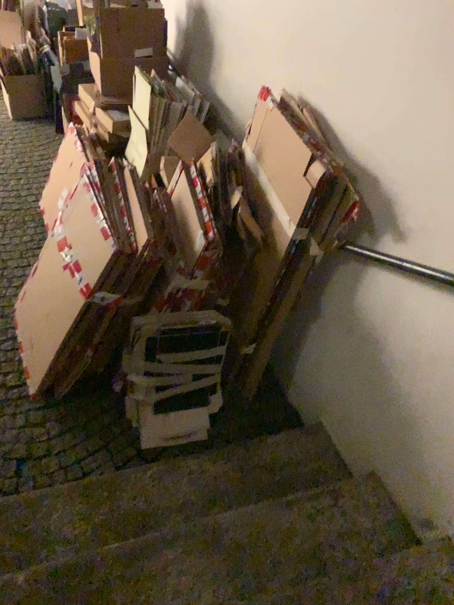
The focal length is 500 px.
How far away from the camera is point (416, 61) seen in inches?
54.1

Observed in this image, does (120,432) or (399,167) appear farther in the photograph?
(120,432)

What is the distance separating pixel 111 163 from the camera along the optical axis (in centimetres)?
219

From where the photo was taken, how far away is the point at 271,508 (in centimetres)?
170

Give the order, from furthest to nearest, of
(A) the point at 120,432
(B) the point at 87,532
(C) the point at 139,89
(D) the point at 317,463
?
(C) the point at 139,89, (A) the point at 120,432, (D) the point at 317,463, (B) the point at 87,532

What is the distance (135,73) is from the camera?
259 cm

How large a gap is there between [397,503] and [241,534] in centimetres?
54

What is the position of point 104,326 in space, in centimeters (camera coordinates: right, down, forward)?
(-50, 12, 205)

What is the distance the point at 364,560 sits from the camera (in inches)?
61.8

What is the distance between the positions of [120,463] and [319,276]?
1.10 m

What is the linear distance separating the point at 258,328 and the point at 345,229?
0.59 metres

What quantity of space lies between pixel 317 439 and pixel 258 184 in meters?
1.07

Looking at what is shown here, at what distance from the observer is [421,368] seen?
4.96ft

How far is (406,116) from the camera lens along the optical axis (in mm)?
1442

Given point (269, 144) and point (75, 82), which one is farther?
point (75, 82)

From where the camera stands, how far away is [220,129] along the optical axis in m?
2.51

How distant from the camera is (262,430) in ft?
7.38

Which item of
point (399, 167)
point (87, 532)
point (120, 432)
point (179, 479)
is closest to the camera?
point (399, 167)

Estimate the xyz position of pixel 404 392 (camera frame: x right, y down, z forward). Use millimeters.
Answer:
(567, 306, 1600)

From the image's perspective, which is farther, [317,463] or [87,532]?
[317,463]

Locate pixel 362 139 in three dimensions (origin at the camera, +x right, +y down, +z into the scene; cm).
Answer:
(44, -51, 164)

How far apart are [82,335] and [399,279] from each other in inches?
48.9

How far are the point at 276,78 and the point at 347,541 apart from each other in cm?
175
